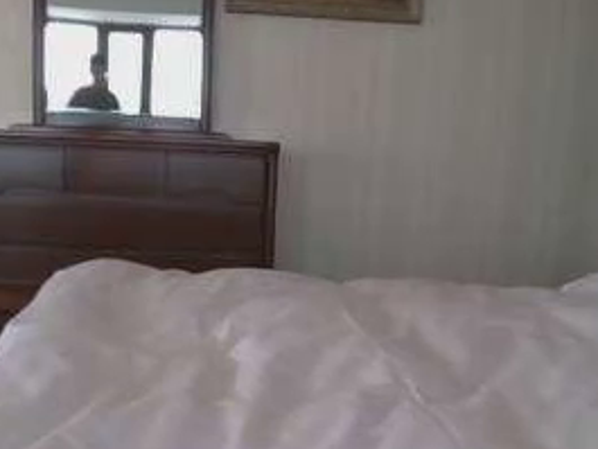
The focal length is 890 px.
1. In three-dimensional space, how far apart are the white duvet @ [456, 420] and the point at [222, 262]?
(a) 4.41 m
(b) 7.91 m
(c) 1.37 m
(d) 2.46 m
(d)
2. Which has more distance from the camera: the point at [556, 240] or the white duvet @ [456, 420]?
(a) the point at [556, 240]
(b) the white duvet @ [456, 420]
(a)
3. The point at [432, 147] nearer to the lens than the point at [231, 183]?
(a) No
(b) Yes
(a)
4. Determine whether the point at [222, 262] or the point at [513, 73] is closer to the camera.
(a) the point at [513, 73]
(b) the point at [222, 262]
(b)
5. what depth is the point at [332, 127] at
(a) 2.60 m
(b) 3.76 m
(b)
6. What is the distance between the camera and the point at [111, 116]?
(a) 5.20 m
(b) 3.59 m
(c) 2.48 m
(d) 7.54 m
(b)
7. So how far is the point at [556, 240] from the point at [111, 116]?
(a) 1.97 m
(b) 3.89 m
(a)
